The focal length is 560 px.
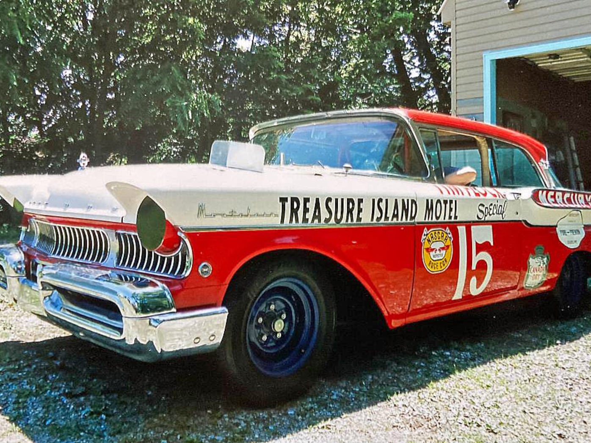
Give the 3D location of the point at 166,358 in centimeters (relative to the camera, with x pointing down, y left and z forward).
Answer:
(55, 52, 223)

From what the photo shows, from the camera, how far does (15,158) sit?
13766mm

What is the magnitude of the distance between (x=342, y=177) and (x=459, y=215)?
2.62ft

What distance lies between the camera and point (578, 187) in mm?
9761

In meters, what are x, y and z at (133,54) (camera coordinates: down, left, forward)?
(-4.33, 4.21, 14.50)

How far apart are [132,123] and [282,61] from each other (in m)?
4.46

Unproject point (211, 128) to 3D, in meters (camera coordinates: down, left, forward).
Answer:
(-2.56, 2.32, 15.39)

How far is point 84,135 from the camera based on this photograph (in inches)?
566

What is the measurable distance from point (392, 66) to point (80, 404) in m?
18.8

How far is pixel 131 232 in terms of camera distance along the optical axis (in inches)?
97.2

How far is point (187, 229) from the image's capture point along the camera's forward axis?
7.43 ft

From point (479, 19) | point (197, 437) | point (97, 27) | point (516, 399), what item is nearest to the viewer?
point (197, 437)

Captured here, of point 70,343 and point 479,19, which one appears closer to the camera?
point 70,343

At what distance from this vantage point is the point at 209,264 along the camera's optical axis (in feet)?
7.60

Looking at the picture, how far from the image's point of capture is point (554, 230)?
4140 millimetres

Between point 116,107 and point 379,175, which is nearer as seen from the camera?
point 379,175

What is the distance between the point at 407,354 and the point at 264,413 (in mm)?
1304

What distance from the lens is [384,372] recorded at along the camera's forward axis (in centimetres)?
320

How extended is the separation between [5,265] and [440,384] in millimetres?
2478

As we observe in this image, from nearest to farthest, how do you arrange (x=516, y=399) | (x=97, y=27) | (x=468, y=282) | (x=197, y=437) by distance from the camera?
(x=197, y=437) → (x=516, y=399) → (x=468, y=282) → (x=97, y=27)

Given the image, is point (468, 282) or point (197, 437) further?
point (468, 282)

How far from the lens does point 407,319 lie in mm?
3148

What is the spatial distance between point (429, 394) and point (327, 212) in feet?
3.64
